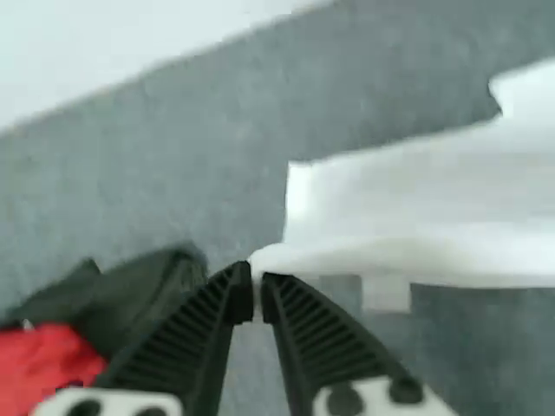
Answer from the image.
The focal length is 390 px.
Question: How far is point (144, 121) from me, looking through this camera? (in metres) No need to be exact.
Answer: 0.41 metres

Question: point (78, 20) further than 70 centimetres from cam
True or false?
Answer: false

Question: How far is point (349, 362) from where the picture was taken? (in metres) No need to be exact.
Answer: 0.09 metres

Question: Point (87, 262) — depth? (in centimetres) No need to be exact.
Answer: 37 centimetres

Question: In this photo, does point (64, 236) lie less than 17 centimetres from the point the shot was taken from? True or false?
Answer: false

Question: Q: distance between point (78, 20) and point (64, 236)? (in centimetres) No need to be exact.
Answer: 21 centimetres

